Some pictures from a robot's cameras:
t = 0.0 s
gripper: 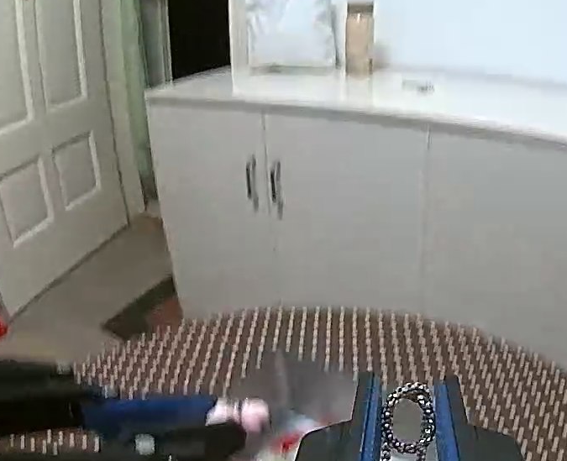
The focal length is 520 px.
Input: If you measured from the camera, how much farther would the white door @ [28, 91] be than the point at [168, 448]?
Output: about 160 centimetres
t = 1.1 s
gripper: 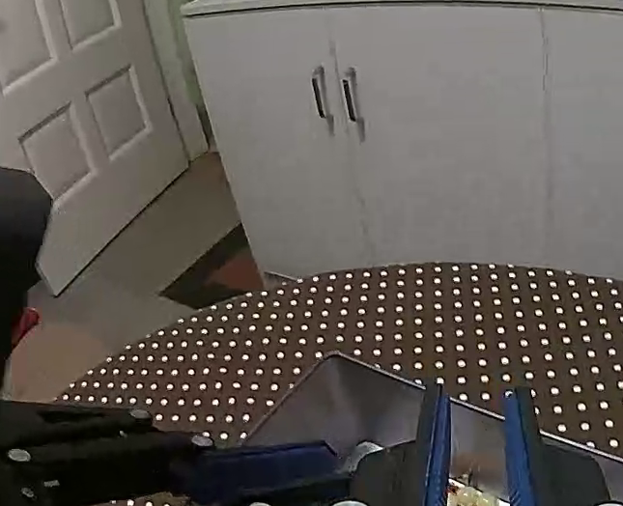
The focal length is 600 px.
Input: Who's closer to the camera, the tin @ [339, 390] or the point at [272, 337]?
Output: the tin @ [339, 390]
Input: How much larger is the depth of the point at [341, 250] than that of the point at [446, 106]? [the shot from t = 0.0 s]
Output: about 16 centimetres
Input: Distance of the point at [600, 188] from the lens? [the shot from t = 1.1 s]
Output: about 80 centimetres
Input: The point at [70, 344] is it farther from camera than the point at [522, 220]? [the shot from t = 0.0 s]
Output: yes
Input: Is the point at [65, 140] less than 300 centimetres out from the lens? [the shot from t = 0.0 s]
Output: yes
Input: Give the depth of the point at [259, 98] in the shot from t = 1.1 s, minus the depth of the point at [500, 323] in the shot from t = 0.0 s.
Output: 22 centimetres
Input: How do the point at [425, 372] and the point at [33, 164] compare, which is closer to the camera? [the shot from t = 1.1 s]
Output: the point at [425, 372]
